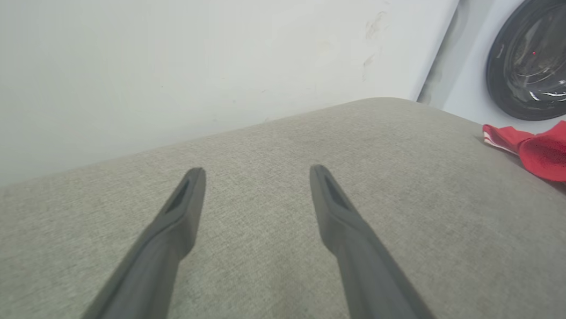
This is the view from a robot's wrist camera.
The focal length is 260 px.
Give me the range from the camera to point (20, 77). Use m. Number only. 0.274
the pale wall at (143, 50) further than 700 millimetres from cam no
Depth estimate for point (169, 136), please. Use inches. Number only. 17.1
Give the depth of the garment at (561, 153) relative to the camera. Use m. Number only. 0.303
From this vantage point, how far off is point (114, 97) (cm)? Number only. 35.1
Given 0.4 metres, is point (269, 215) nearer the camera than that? yes
